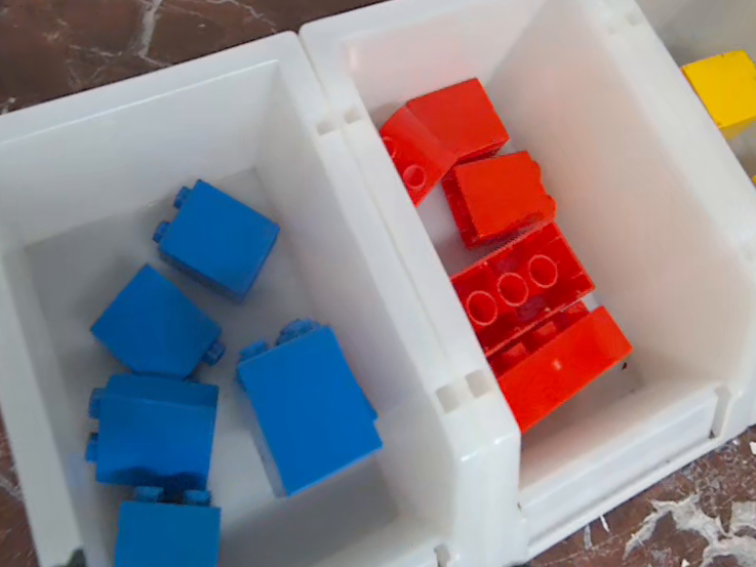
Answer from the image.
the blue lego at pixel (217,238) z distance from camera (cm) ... 27
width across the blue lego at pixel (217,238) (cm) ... 4
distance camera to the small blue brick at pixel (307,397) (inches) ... 8
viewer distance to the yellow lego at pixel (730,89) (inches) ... 13
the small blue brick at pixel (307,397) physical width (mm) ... 32
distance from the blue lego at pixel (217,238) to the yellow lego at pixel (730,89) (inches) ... 10
